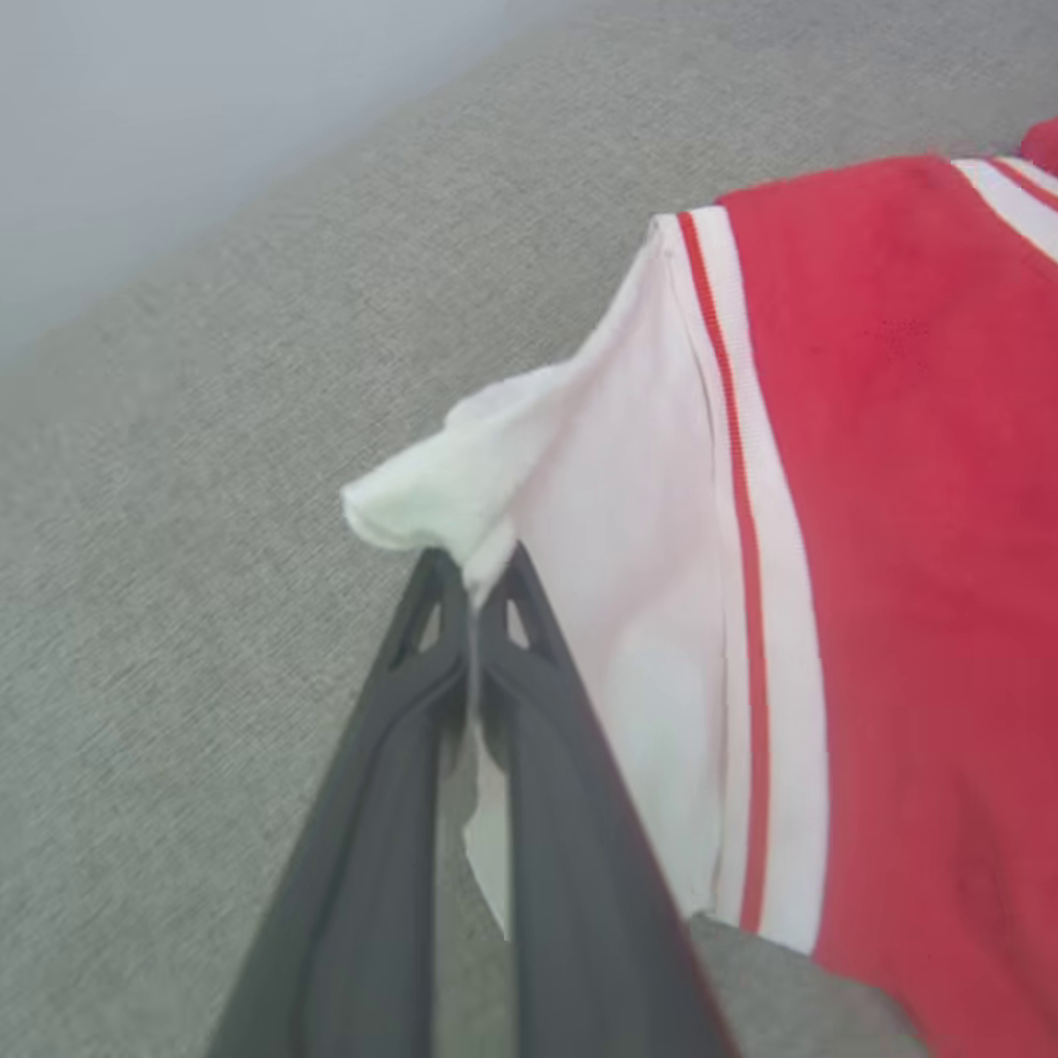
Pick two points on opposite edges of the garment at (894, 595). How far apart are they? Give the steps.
Actual size ≈ 19.1 cm
Endpoints: (894, 160), (894, 995)
Size in the image = 995 - 160 = 835 px
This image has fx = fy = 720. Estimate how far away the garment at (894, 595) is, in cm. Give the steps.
Depth = focal length · actual size / size in the image = 720 · 19.1 / 835 = 16.5 cm
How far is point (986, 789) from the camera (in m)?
0.14
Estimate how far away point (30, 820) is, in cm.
17.5
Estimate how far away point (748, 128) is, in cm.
26.1
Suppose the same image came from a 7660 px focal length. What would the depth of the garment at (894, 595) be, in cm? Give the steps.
Depth = focal length · actual size / size in the image = 7660 · 19.1 / 835 = 175.2 cm
